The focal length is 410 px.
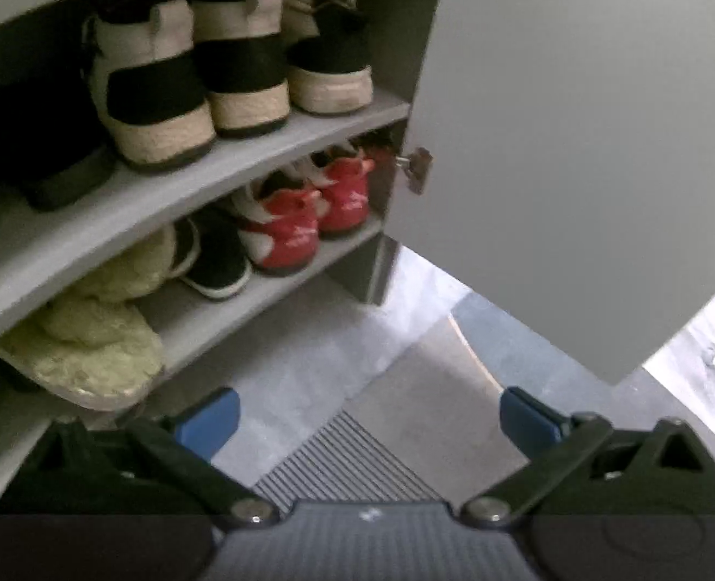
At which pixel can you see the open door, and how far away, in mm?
(594,154), 317 mm

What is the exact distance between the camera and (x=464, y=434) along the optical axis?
0.500m

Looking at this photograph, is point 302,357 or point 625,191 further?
point 302,357

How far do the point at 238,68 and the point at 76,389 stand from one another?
0.296 m

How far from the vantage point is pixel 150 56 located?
22.3 cm

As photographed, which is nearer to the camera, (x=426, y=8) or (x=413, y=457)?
(x=426, y=8)

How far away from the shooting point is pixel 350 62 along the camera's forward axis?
33.8 cm

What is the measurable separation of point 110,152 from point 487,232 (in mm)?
400

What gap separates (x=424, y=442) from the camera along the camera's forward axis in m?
0.490

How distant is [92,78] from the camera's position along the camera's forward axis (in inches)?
9.82

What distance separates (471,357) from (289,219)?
1.117 ft

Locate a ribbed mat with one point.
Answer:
(344, 464)

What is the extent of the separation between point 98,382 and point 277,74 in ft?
0.993

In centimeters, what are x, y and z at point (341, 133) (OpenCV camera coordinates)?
(-1.7, -15.0, 36.7)

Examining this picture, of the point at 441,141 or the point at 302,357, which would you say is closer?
the point at 441,141

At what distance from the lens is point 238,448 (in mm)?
467

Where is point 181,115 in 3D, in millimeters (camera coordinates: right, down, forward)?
(-134, -133, 265)

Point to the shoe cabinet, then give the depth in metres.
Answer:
[268,154], 0.319 metres

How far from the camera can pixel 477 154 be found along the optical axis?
402mm

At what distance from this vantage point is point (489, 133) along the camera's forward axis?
380 mm
